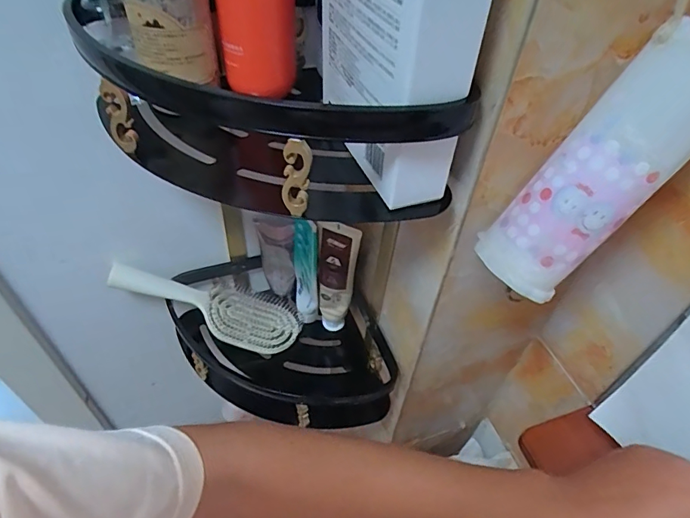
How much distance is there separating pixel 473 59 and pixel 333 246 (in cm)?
26.7

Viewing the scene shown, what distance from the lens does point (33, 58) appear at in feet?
0.84

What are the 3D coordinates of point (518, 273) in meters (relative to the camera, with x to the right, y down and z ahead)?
(0.109, 0.009, 0.285)

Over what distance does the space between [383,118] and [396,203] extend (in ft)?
0.20

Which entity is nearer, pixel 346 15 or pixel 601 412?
pixel 346 15

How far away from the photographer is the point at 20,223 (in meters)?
0.47

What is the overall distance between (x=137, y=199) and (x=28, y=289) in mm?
209

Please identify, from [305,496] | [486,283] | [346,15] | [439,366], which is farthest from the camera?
[439,366]

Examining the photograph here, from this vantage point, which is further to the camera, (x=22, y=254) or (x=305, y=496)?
(x=22, y=254)

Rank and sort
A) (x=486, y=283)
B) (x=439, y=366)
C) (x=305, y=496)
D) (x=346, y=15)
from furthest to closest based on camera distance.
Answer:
(x=439, y=366)
(x=486, y=283)
(x=305, y=496)
(x=346, y=15)

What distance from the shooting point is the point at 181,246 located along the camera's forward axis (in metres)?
0.54

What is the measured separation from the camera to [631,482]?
28.3 cm

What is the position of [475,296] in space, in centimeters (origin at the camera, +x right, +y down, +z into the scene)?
(11.2, 3.2, 39.0)

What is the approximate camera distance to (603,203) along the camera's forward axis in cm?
25.5

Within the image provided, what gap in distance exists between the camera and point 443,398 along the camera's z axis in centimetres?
55.0

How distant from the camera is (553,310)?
468mm

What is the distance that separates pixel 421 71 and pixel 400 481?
24.6 centimetres

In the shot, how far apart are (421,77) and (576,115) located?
0.12 m

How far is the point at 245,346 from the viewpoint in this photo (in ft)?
1.74

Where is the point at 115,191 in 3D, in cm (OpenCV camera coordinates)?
(-22.3, -6.5, 44.4)

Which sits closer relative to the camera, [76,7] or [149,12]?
[149,12]

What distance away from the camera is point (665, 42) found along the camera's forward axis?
0.755ft

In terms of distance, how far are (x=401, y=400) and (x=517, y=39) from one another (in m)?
0.38
